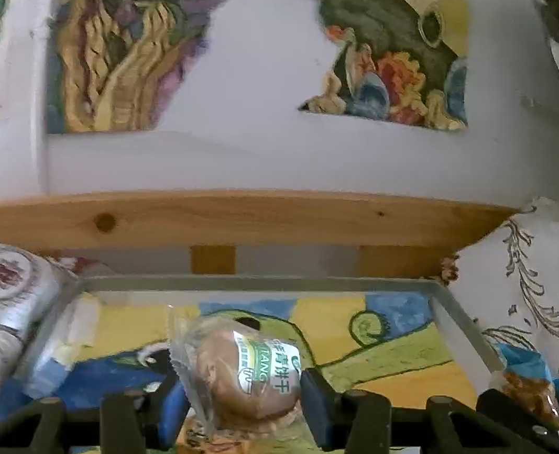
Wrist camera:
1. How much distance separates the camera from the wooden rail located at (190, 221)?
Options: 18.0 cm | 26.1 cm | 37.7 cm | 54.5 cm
37.7 cm
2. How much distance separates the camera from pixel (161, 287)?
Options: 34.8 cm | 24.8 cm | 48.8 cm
34.8 cm
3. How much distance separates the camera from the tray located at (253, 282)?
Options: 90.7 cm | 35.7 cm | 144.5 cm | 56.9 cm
35.7 cm
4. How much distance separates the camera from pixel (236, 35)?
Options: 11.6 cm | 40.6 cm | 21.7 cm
40.6 cm
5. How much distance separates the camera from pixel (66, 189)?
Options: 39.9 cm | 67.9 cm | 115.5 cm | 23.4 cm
39.9 cm
